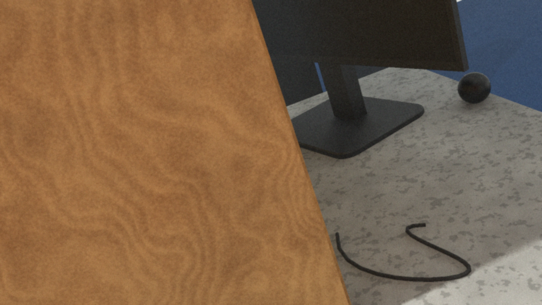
farther item, the monitor at (364, 44) vs the spot at (325, 292) ... the monitor at (364, 44)
the ball at (474, 88) depth estimate ... 74 cm
range to the spot at (393, 46) ... 66 cm
